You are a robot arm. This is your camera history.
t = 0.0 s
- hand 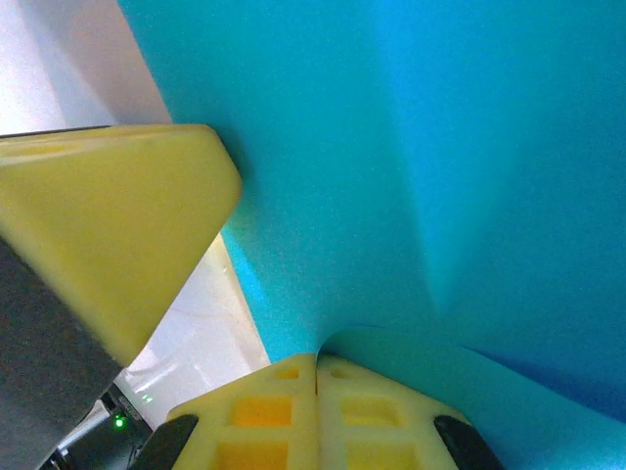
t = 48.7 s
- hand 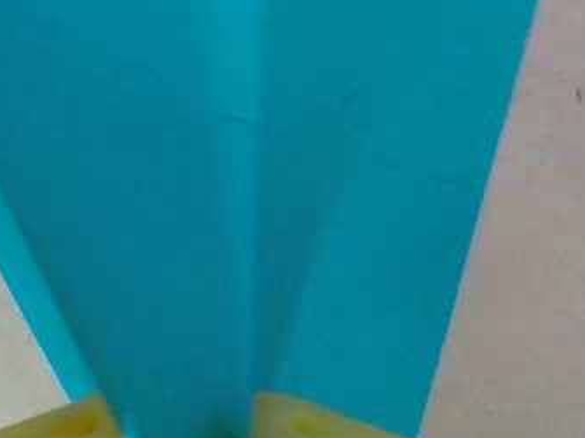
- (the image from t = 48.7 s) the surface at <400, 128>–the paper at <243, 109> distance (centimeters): 2.3
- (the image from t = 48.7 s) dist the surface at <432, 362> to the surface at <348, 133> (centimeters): 3.7
